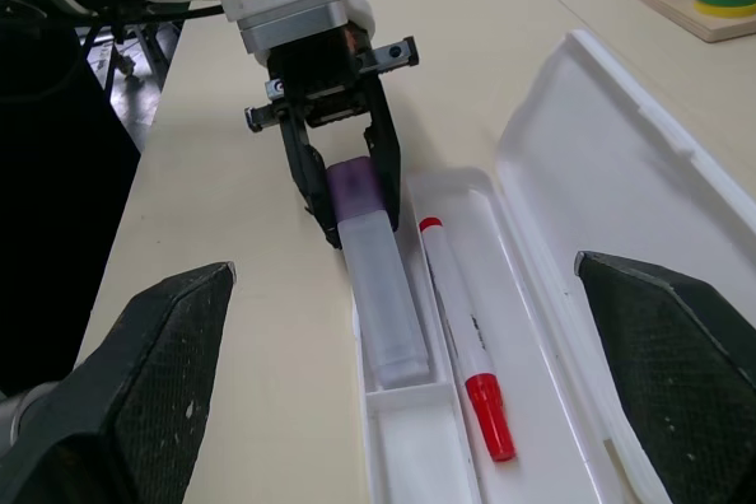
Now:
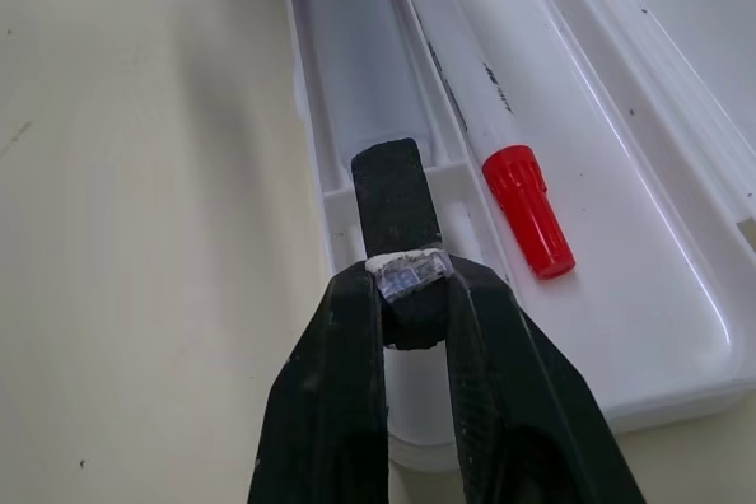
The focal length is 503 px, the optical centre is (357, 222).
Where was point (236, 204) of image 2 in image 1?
[310, 388]
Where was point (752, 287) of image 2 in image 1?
[622, 481]
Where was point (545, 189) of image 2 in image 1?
[501, 403]
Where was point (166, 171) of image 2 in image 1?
[266, 359]
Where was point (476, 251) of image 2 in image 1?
[456, 437]
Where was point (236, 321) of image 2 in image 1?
[305, 468]
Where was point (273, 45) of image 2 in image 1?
[340, 279]
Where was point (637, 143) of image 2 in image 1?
[562, 376]
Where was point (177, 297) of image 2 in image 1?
[269, 447]
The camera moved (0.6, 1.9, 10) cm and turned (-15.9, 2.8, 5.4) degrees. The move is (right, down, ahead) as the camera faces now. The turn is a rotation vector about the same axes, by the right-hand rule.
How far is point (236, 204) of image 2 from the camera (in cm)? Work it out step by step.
In image 1: (310, 388)
Lens distortion: small
Without the rotation = (310, 388) rotated by (15.9, -2.8, -5.4) degrees = (297, 248)
Shift in x = 297 - 236 = 61 px
Pixels from centre = 297 - 357 = -60 px
Depth = (focal length * move right - pixels from centre * move ahead) / shift = (503 * 0.6 - (-60) * 10) / 61 = (301.8 - (-600)) / 61 = 901.8 / 61 = 14.8 cm
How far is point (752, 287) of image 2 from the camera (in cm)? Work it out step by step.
In image 1: (622, 481)
Lens distortion: small
Without the rotation = (622, 481) rotated by (15.9, -2.8, -5.4) degrees = (585, 298)
Shift in x = 585 - 752 = -167 px
Pixels from centre = 585 - 357 = 228 px
Depth = (focal length * move right - pixels from centre * move ahead) / shift = (503 * 0.6 - 228 * 10) / (-167) = (301.8 - 2280) / (-167) = -1978.2 / (-167) = 11.8 cm
